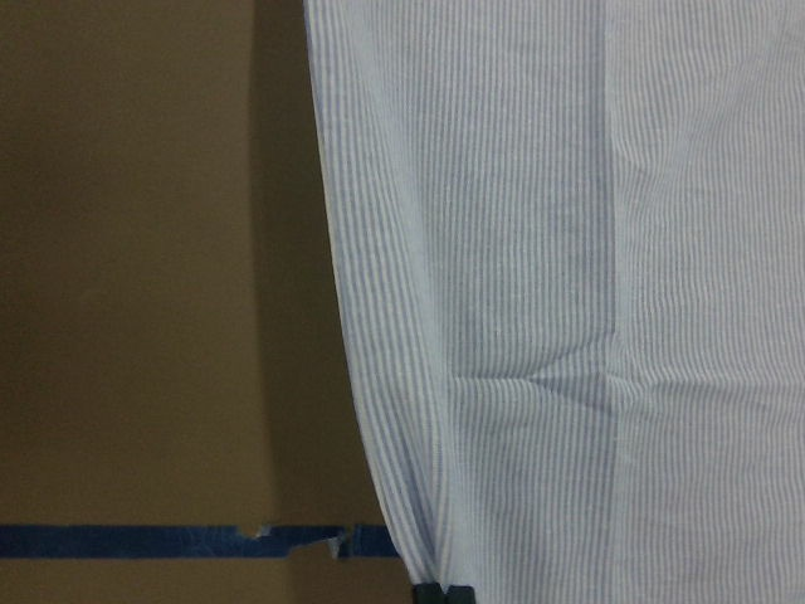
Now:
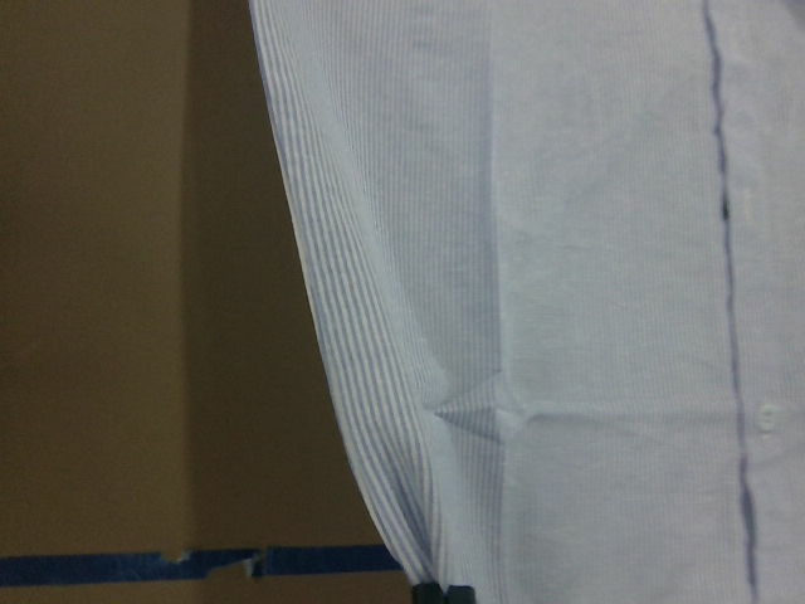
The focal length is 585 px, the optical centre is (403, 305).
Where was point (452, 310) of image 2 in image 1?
[558, 260]
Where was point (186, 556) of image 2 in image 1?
[265, 532]
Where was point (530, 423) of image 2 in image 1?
[650, 392]
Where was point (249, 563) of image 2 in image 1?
[334, 542]
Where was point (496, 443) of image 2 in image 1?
[606, 414]
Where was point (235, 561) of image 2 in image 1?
[319, 540]
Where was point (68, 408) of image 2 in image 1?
[132, 363]
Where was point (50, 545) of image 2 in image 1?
[115, 515]
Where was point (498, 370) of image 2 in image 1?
[612, 330]
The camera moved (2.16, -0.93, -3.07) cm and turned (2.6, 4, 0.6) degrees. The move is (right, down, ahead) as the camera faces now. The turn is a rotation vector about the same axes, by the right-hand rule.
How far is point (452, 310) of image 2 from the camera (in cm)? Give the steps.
Match in image 1: (558, 260)
Lens distortion: small
With the camera's turn undone = (558, 260) rotated by (-2.6, -4, -0.6) degrees = (514, 286)
Parallax in x = 514 - 452 = 62 px
Pixels from centre = 514 - 403 = 111 px
Depth = (focal length * move right - pixels from centre * move ahead) / parallax = (585 * 2.16 - 111 * (-3.07)) / 62 = (1263.6 - (-340.77)) / 62 = 1604.37 / 62 = 25.9 cm
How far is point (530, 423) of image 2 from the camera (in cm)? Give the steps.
Match in image 1: (650, 392)
Lens distortion: small
With the camera's turn undone = (650, 392) rotated by (-2.6, -4, -0.6) degrees = (606, 414)
Parallax in x = 606 - 530 = 76 px
Pixels from centre = 606 - 403 = 203 px
Depth = (focal length * move right - pixels from centre * move ahead) / parallax = (585 * 2.16 - 203 * (-3.07)) / 76 = (1263.6 - (-623.21)) / 76 = 1886.81 / 76 = 24.8 cm
